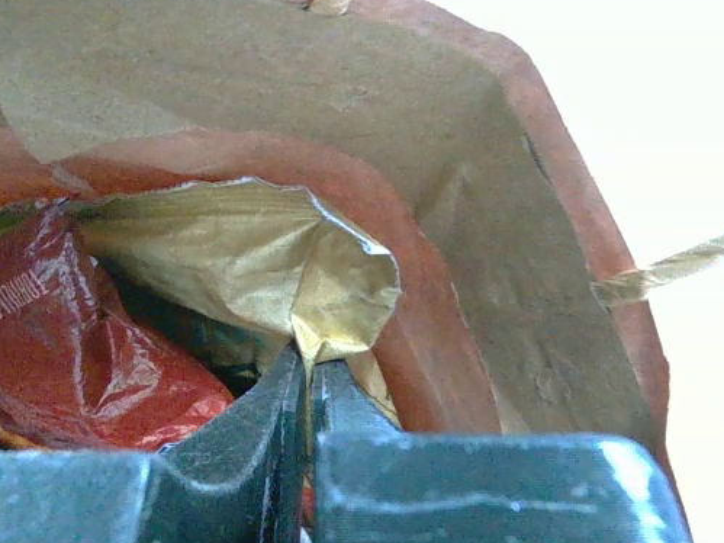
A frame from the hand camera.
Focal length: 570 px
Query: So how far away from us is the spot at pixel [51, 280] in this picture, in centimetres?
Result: about 15.9 centimetres
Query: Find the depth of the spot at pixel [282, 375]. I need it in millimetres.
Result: about 116 millimetres
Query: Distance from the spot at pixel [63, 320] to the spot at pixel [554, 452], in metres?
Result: about 0.157 metres
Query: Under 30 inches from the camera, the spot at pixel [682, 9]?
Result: yes
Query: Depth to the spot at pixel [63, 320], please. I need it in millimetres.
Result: about 158 millimetres
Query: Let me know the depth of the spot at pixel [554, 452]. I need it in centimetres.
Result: about 3.4 centimetres
